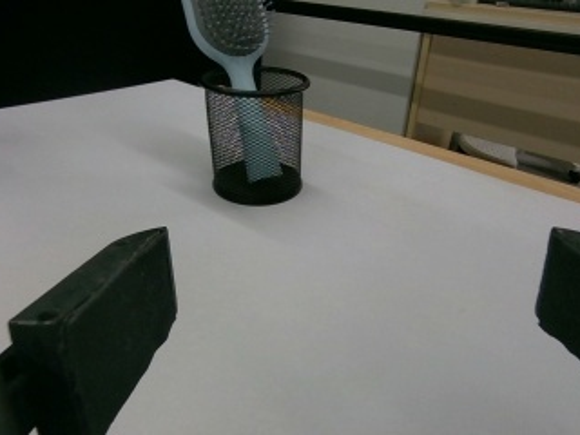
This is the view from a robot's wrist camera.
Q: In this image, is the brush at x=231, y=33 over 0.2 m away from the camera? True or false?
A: true
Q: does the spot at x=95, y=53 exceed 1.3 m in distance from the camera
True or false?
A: false
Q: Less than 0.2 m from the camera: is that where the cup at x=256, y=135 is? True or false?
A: false
